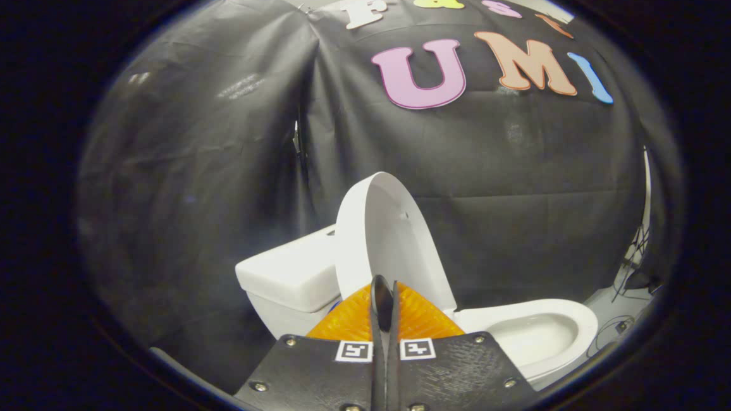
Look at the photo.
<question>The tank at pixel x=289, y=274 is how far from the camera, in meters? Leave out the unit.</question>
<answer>0.164</answer>
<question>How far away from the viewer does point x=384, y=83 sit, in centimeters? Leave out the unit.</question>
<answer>59.3</answer>
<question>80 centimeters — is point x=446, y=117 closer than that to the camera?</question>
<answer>Yep.</answer>
